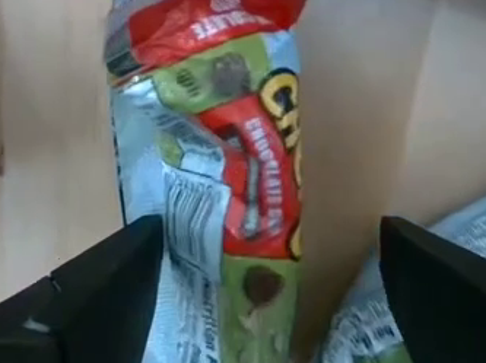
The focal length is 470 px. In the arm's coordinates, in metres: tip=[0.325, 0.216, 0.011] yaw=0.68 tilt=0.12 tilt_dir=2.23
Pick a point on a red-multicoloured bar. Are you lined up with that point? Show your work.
Red-multicoloured bar: at (216, 180)
Where the gripper would land: (271, 235)
Gap right in the picture ≈ -0.012 m
Gap up in the picture ≈ 0.020 m
Picture right, in the arm's axes = (cos(yaw), sin(yaw)) = (cos(0.68), sin(0.68)) = (0.778, 0.629)
Picture up, in the arm's axes = (-sin(yaw), cos(yaw)) = (-0.629, 0.778)
Move = gap right * picture right + gap up * picture up = -0.012 * (0.778, 0.629) + 0.020 * (-0.629, 0.778) = (-0.022, 0.008) m
New position = tip + move = (0.325, 0.216) + (-0.022, 0.008) = (0.303, 0.224) m
Length of the move = sqrt((-0.022)^2 + 0.008^2) = 0.023 m
Lined up (within 0.02 m)? 0.023 >= 0.02, so no
